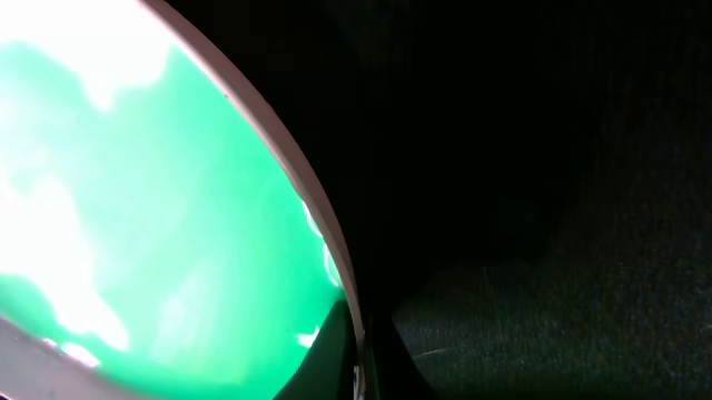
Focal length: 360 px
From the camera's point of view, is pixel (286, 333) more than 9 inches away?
no

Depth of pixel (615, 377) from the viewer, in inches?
3.8 inches

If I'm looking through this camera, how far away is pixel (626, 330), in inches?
3.5 inches

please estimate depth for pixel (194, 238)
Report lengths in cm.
10.4 centimetres

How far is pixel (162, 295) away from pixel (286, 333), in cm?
4.5 centimetres

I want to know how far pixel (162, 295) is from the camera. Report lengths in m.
0.120 metres

